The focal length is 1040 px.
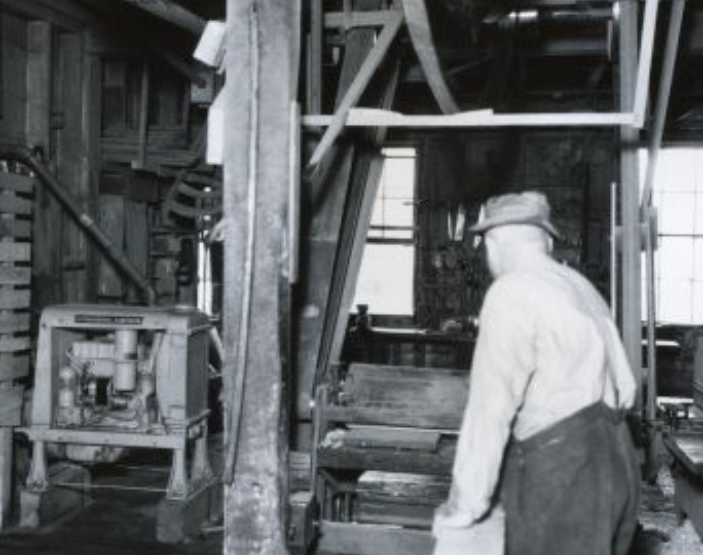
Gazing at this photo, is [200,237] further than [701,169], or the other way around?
[701,169]

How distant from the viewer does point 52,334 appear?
7.09 metres

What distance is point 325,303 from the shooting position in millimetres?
6262

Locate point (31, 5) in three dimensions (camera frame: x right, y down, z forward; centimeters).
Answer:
(-259, -220, 844)

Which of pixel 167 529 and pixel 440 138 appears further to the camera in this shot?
pixel 440 138

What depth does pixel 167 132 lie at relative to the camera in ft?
34.6

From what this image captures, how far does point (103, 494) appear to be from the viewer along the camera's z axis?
319 inches

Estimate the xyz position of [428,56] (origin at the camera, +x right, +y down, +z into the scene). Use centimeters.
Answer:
(28, -82, 394)

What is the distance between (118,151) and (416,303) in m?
4.95

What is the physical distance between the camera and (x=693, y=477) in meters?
5.43

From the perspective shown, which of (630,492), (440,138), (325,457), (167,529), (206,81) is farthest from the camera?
(440,138)

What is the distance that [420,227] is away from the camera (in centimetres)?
1358

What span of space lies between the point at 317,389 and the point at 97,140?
4480mm

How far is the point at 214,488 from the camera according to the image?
7.61 meters

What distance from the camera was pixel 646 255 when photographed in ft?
19.4

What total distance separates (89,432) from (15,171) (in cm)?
243

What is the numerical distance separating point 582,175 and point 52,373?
8182mm

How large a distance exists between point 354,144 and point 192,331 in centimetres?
183

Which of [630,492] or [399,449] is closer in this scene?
[630,492]

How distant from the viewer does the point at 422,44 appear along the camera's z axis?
3.89 m

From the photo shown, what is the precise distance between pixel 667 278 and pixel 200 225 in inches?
255

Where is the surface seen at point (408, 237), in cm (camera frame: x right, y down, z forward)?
(74, -52, 1385)

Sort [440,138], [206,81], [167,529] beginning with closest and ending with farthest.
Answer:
[167,529] → [206,81] → [440,138]
